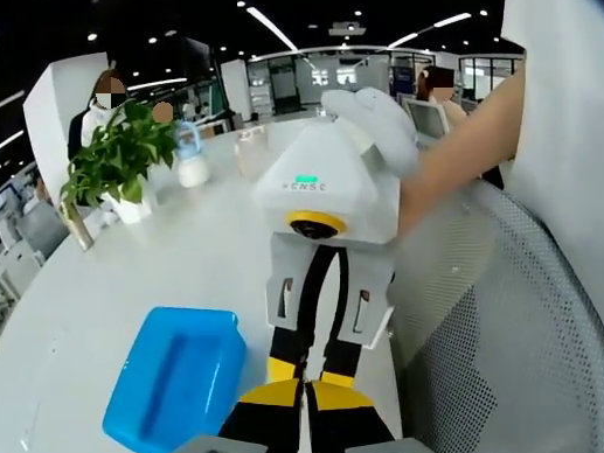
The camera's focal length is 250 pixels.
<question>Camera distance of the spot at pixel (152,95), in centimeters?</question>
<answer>387.9cm.</answer>
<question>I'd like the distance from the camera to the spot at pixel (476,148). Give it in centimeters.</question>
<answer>18.2cm.</answer>
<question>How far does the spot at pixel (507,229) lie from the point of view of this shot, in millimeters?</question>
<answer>168mm.</answer>
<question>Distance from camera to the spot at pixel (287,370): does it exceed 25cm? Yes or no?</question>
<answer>No.</answer>
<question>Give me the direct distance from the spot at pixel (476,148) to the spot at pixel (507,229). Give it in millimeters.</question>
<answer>80mm.</answer>
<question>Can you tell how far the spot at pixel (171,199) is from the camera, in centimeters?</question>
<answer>69.3cm.</answer>
